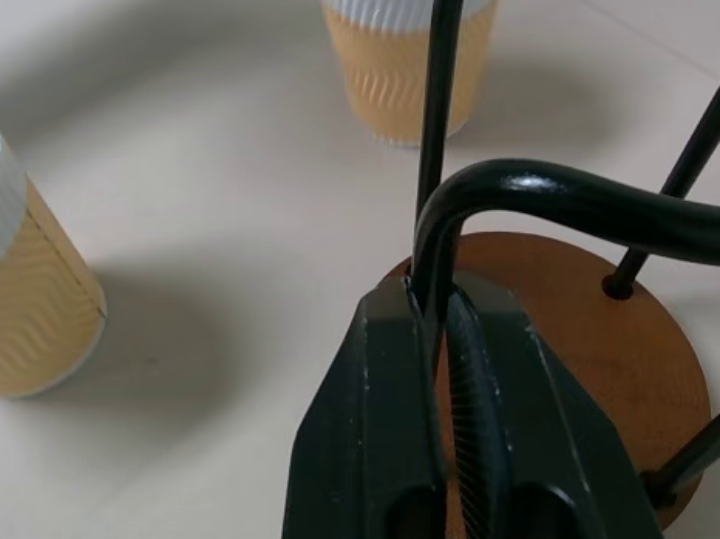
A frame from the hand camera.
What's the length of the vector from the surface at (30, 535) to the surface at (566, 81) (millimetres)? 275 millimetres.
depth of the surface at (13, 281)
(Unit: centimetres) 17.0 centimetres.
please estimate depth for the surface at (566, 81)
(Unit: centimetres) 27.6 centimetres.
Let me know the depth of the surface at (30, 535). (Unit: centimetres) 19.7 centimetres.
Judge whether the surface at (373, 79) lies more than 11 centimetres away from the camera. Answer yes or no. Yes.
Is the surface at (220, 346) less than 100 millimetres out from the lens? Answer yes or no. No.
